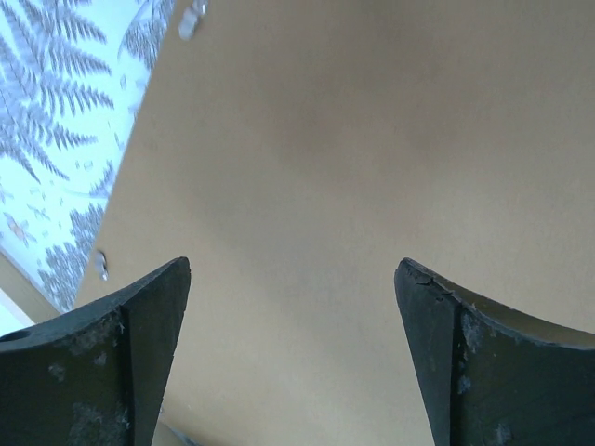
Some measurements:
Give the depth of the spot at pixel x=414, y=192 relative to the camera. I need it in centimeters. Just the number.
20

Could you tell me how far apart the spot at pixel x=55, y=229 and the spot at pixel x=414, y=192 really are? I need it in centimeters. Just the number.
27

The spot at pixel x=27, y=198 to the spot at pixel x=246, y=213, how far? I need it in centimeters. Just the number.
18

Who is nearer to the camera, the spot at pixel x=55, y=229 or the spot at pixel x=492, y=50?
spot at pixel x=492, y=50

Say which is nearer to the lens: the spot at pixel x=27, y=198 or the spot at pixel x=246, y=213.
spot at pixel x=246, y=213

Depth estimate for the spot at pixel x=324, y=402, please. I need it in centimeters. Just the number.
28

